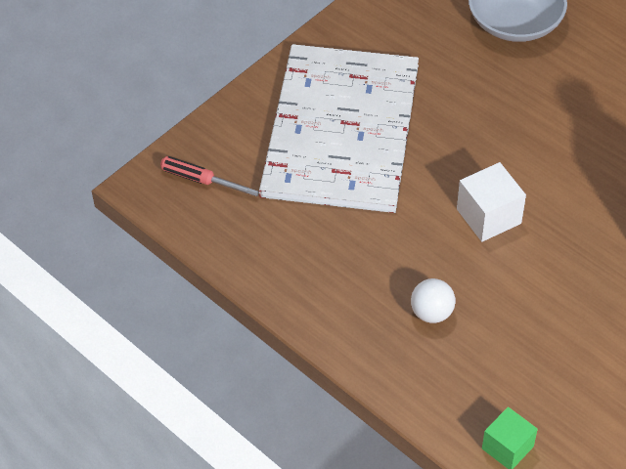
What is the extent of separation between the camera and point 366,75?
154.4 cm

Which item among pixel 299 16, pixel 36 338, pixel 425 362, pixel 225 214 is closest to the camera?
pixel 36 338

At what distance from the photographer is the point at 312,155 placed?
1483 mm

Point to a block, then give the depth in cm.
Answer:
(509,438), 127.5 cm

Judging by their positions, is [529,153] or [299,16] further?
[299,16]

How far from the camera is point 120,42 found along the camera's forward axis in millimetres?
2723

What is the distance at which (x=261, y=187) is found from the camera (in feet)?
4.79

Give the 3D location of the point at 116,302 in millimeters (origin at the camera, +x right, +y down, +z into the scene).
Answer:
(-307, 107, 2394)

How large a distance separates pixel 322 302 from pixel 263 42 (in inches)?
54.59

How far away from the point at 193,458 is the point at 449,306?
2.250 feet

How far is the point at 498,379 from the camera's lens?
4.415 ft

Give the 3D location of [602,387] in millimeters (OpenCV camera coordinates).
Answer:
(254, 134, 1340)

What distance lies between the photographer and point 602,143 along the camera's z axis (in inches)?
59.19

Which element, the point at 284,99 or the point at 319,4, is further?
the point at 319,4

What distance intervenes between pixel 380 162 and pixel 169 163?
0.20 meters

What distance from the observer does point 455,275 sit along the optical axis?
141.2 cm

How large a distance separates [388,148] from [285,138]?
0.10 metres

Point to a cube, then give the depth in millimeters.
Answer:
(490, 201), 1406 millimeters

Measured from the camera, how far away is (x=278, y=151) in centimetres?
148.7
